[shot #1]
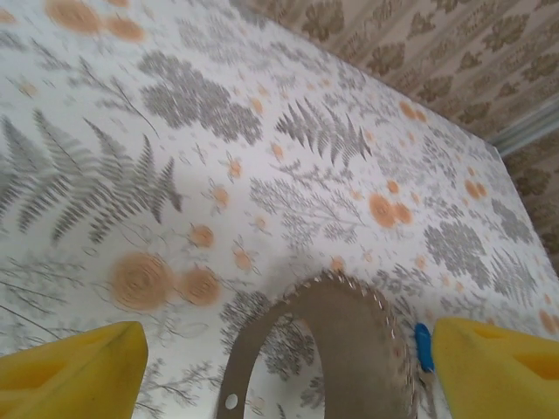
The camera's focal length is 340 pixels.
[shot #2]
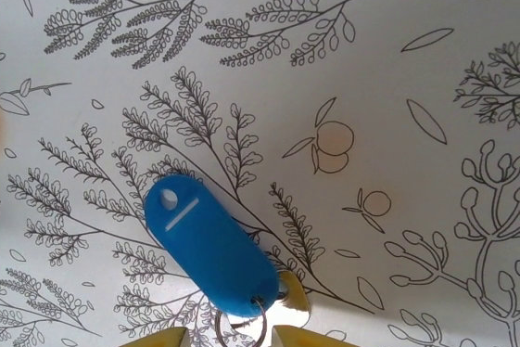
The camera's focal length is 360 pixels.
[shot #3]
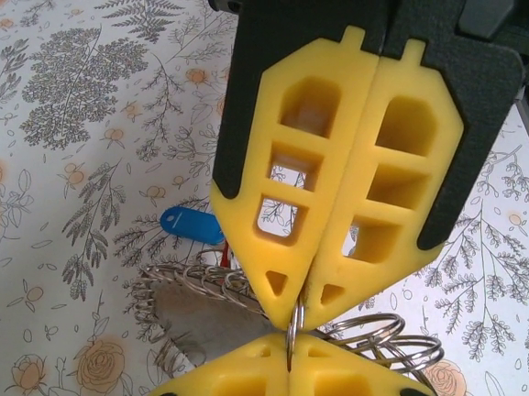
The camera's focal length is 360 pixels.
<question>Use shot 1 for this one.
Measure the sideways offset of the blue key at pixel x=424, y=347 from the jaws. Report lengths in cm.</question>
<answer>Right by 14.2 centimetres.</answer>
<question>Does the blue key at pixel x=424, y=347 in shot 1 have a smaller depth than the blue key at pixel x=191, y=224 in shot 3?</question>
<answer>No.</answer>
